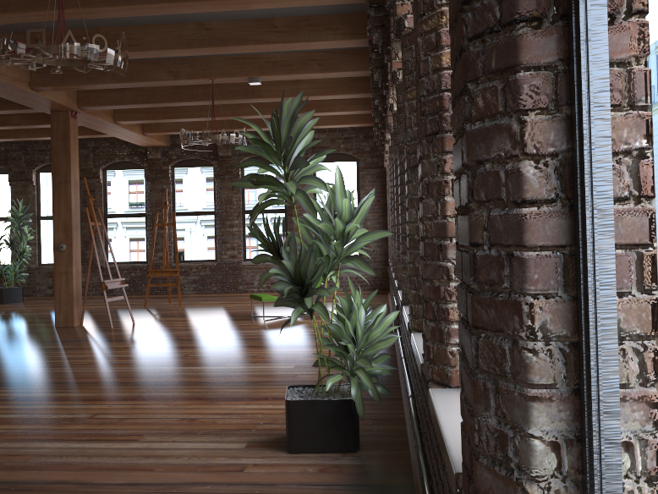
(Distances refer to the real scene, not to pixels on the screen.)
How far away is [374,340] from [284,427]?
1051mm

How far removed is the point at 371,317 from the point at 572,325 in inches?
138

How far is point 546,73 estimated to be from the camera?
1279mm

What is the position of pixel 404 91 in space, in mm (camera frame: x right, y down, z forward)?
(438, -900, 4335)

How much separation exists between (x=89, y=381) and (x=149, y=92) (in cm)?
510

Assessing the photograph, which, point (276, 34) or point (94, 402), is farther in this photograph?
point (276, 34)

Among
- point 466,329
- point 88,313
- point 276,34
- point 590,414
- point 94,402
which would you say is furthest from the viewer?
point 88,313

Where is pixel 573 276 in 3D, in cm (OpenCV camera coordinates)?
(41, 5, 128)

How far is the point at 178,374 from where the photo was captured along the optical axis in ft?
22.4

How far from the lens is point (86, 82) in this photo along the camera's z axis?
16.3 ft

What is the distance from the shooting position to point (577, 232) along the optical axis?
1261 mm

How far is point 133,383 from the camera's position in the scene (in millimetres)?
6441

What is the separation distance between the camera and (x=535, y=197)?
128cm

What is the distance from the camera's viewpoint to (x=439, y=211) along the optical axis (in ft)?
9.15

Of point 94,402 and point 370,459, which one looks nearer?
point 370,459

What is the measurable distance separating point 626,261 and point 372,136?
14082 millimetres

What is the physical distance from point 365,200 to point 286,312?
7950mm

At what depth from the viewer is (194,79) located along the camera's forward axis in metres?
8.84

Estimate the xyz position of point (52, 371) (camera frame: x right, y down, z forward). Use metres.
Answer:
(-2.64, 1.19, 7.08)

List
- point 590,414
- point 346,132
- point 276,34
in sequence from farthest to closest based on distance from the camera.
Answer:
point 346,132
point 276,34
point 590,414

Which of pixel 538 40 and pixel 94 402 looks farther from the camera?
pixel 94 402

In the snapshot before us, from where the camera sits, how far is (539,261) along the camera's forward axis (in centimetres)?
129

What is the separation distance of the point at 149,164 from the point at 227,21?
8.30 meters
